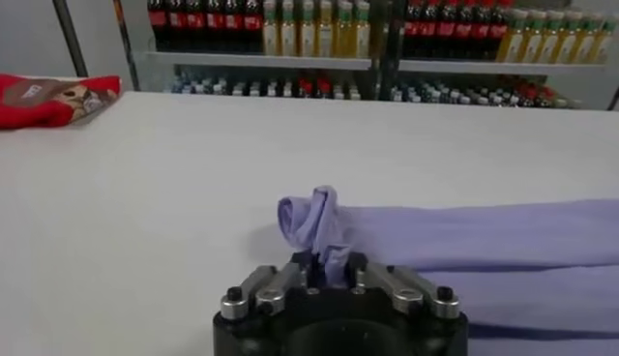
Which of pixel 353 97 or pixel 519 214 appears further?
pixel 353 97

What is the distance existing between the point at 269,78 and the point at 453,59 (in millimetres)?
787

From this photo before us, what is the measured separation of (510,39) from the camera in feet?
4.09

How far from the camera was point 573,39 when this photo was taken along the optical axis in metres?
1.26

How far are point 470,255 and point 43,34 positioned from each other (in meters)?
2.39

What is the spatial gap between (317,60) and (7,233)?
45.53 inches

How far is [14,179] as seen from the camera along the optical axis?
329 mm

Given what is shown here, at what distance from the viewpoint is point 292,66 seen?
127.4 cm

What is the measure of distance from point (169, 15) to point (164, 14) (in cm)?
1.8

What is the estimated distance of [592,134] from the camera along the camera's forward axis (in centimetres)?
42.8

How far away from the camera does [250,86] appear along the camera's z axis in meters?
1.41

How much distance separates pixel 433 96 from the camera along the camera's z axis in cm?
132.4

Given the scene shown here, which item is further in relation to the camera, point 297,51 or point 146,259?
point 297,51

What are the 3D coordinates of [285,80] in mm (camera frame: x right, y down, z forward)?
(-107, -458, 1431)

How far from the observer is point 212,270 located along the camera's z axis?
9.10 inches

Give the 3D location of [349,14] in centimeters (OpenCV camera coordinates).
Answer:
(15.3, -64.5, 121.2)

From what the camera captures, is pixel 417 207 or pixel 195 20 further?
pixel 195 20
